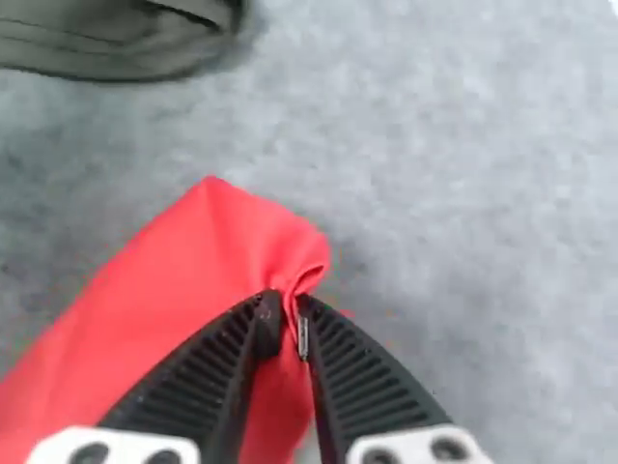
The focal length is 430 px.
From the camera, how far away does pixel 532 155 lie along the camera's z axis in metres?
0.240

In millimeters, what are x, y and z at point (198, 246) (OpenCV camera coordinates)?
(-40, 5, 147)

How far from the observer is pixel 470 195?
9.00 inches

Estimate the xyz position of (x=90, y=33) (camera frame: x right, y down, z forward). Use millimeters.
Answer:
(-97, -84, 185)

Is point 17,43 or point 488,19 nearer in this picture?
point 17,43

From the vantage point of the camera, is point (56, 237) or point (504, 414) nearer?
point (56, 237)

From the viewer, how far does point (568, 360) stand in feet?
0.758

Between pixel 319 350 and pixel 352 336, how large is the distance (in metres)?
0.010

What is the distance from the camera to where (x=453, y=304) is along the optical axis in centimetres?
22.0

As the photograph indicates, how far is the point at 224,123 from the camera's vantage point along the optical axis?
20.3 cm

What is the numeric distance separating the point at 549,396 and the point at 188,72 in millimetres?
241

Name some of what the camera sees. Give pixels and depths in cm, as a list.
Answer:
- red shirt (164, 290): 14.5 cm

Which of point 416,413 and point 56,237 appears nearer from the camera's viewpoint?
point 416,413

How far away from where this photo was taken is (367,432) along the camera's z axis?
0.081 meters

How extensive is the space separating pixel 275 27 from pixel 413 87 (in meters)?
0.076

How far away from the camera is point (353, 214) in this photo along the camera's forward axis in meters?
0.213

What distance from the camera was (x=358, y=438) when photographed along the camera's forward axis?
0.080 meters

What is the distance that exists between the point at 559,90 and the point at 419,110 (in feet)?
0.291
